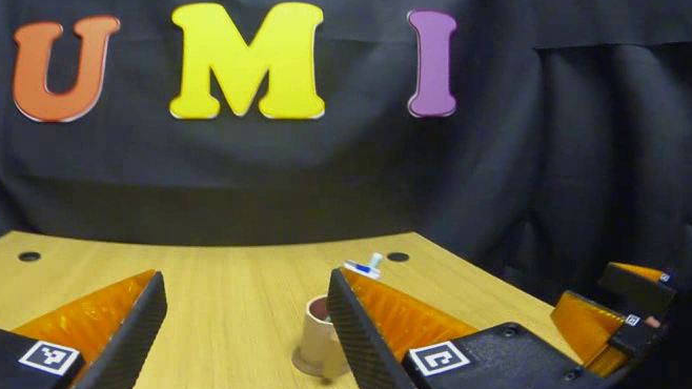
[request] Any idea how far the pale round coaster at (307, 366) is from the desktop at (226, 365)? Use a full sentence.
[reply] The actual distance between the pale round coaster at (307, 366) and the desktop at (226, 365) is close to 86 mm.
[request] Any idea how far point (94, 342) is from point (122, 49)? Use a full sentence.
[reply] The actual distance between point (94, 342) and point (122, 49) is close to 502 mm.
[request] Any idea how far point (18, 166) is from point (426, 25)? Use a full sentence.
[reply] The actual distance between point (18, 166) and point (426, 25) is close to 792 mm.
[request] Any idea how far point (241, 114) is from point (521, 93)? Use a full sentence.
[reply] The actual distance between point (241, 114) and point (521, 93) is close to 560 mm.
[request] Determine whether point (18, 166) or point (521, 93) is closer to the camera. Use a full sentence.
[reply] Of point (18, 166) and point (521, 93), nearest the camera position is point (18, 166).
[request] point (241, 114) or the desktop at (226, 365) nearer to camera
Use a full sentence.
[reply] Of point (241, 114) and the desktop at (226, 365), the lower depth value goes to the desktop at (226, 365).
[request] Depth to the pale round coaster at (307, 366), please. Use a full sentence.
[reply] From the lens, the pale round coaster at (307, 366) is about 317 mm away.
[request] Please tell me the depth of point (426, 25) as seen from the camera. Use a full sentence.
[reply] Point (426, 25) has a depth from the camera of 543 mm.
